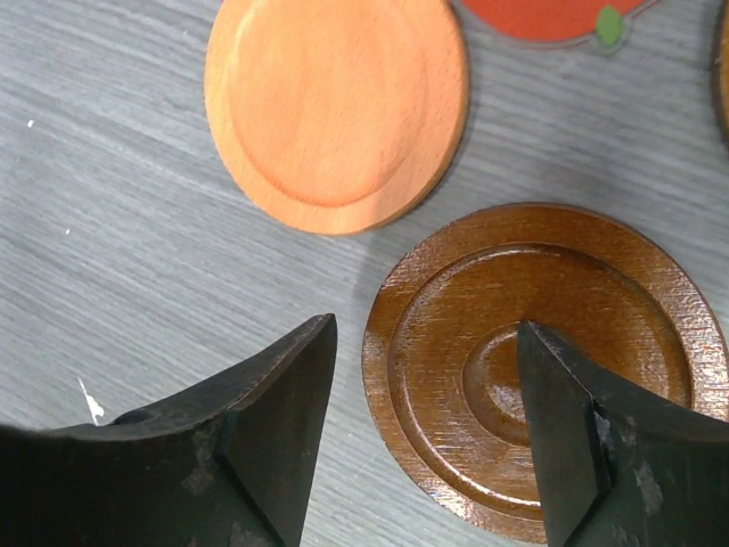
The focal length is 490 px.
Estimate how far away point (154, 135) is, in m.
0.184
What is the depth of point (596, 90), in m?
0.136
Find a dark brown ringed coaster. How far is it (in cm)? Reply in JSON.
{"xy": [541, 262], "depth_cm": 14.2}
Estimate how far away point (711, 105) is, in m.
0.128
